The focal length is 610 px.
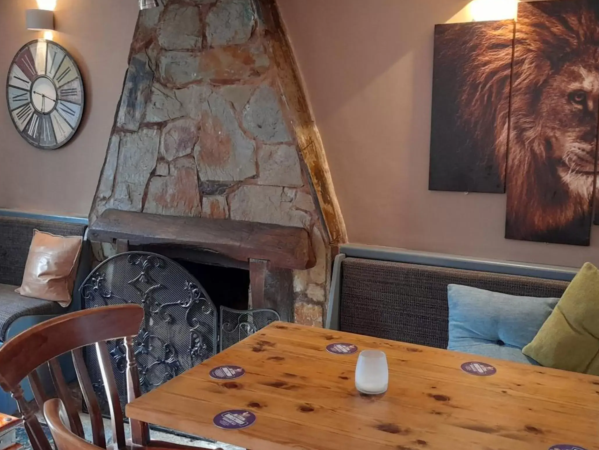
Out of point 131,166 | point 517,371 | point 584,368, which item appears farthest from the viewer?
point 131,166

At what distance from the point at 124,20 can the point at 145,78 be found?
1.42 feet

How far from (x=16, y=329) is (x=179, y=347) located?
2.84ft

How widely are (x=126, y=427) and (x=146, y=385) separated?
0.84 ft

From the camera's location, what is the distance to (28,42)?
388cm

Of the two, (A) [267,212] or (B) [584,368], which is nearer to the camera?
(B) [584,368]

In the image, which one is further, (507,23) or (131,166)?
(131,166)

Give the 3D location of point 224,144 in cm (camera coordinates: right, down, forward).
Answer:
(-38, -41, 311)

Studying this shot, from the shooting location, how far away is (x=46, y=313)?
3.41 meters

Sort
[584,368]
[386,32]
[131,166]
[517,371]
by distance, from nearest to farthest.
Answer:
1. [517,371]
2. [584,368]
3. [386,32]
4. [131,166]

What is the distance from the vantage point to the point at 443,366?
1.80 metres

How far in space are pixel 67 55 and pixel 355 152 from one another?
1937 mm

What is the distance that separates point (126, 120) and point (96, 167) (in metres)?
0.48

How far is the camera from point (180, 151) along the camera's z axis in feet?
10.7

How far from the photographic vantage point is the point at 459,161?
2.72 meters

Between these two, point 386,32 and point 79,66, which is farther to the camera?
point 79,66

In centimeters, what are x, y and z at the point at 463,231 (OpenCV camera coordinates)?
(75, 3, 278)

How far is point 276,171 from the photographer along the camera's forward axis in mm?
2974

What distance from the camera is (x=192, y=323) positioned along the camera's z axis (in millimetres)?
3099

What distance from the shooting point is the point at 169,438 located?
3102 mm

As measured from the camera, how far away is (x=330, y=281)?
9.59 ft

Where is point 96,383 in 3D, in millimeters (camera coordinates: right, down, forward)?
(-1124, 876, 3465)

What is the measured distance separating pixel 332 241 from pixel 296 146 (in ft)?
1.60
